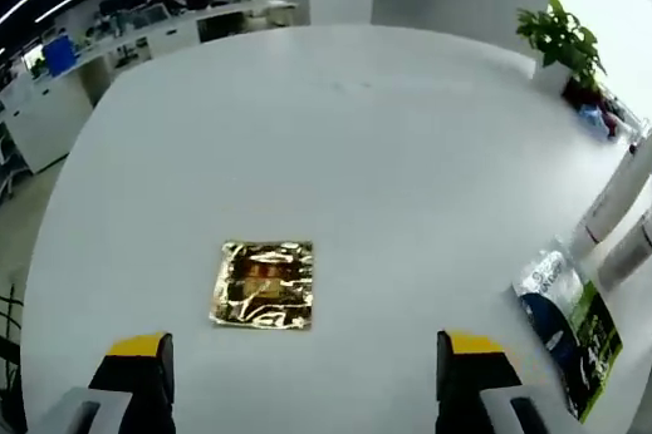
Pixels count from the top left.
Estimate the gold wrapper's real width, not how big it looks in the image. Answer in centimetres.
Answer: Approx. 6.3 centimetres.
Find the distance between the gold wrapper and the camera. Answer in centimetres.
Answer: Approx. 16.9 centimetres.
